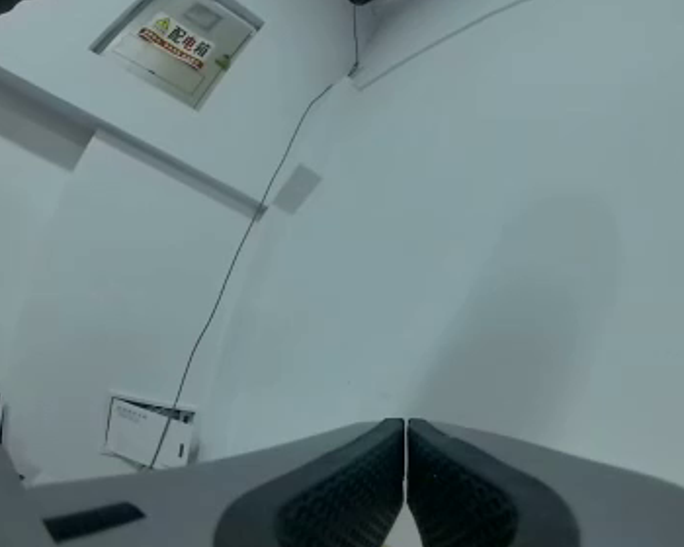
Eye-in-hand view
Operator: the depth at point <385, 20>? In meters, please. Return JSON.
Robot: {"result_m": 1.408}
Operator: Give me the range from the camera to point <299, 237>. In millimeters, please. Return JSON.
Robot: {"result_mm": 1078}
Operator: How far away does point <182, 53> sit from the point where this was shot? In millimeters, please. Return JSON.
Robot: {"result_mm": 976}
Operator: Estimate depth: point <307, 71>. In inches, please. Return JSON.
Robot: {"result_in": 49.2}
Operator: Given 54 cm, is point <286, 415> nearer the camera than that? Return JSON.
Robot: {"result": false}
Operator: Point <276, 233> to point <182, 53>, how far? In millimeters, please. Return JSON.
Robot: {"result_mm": 824}
